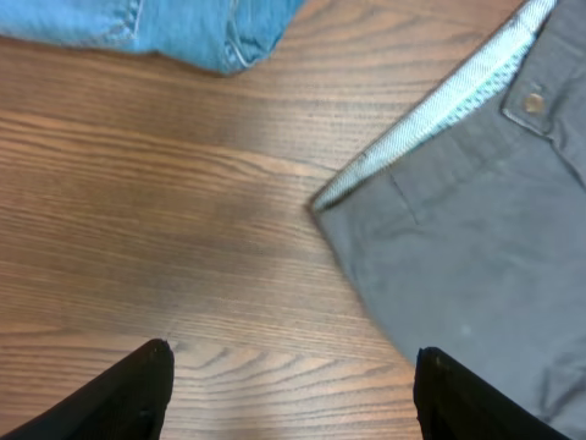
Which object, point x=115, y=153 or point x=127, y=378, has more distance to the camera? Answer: Point x=115, y=153
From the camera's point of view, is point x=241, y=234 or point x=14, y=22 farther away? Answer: Point x=241, y=234
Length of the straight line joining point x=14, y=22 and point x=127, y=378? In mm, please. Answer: 251 millimetres
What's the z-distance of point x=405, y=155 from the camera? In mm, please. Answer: 316 millimetres
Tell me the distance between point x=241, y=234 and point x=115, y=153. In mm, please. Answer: 111 millimetres
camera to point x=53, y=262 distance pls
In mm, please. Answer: 307 millimetres
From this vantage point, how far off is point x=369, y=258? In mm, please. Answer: 328 millimetres
